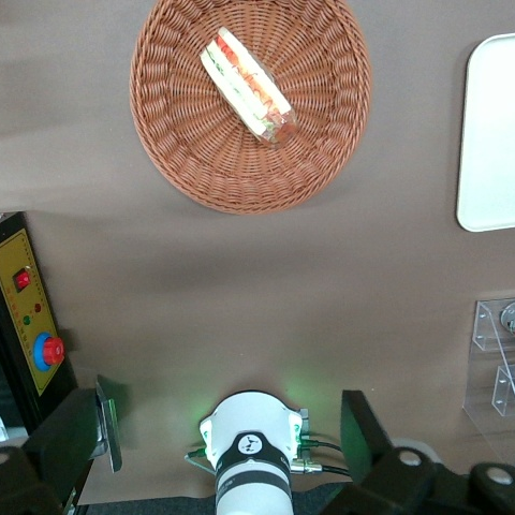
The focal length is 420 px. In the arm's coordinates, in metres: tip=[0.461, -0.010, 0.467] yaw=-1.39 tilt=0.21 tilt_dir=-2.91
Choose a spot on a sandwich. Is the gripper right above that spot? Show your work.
Sandwich: at (247, 86)
Going straight down, the gripper lands at: (238, 183)
Offset right in the picture ≈ 0.014 m
Offset up in the picture ≈ 0.123 m
Picture right, in the arm's axes = (cos(yaw), sin(yaw)) = (cos(-1.39), sin(-1.39)) = (0.180, -0.984)
Picture up, in the arm's axes = (-sin(yaw), cos(yaw)) = (0.984, 0.180)
Move = offset right × picture right + offset up × picture up = 0.014 × (0.180, -0.984) + 0.123 × (0.984, 0.180) = (0.124, 0.008) m
Target = tip + move = (0.461, -0.010) + (0.124, 0.008) = (0.585, -0.002) m
Distance to move = √(0.124² + 0.008²) = 0.124 m
Lined up (within 0.02 m)? 0.124 ≥ 0.02, so no
